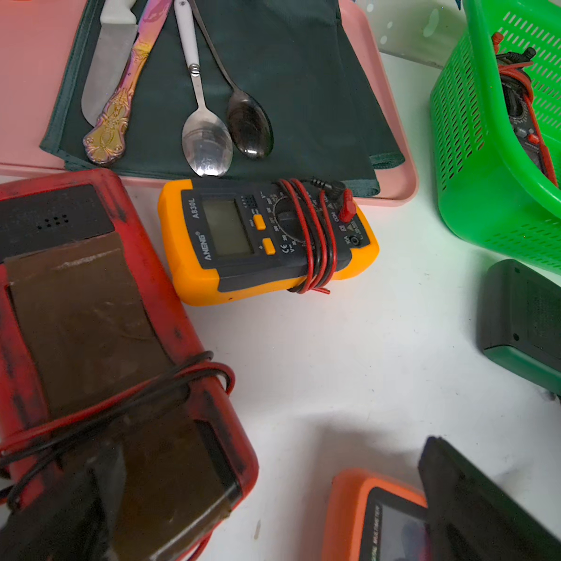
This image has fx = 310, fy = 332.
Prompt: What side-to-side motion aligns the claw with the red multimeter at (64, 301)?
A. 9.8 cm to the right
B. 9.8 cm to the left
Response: B.

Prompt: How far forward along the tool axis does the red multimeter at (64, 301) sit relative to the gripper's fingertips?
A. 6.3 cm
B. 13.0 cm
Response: A.

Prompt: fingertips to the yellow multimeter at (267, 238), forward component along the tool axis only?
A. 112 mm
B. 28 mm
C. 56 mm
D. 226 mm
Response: A.

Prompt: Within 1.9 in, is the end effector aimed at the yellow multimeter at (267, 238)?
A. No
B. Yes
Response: B.

